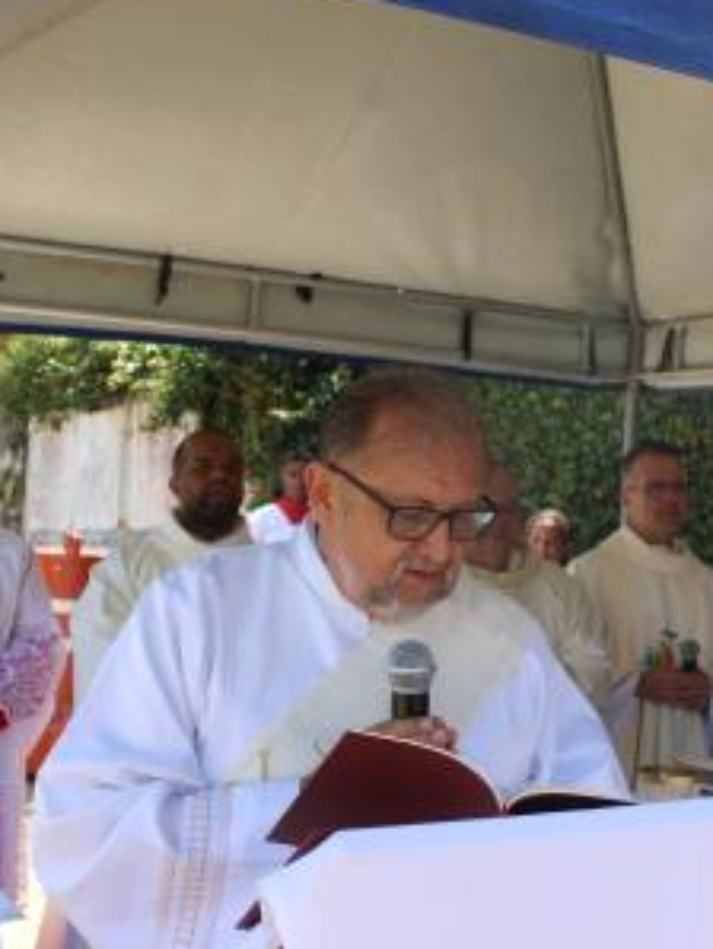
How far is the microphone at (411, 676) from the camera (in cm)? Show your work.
Opposite edges: (411, 639), (411, 720)
Real span parallel to the image plane ≈ 10.9 cm
Span in the image = 720 − 639 = 81 px
Focal length ≈ 1440 px
Depth = focal length × real span ÷ span in the image = 1440 × 10.9 ÷ 81 = 193.8 cm
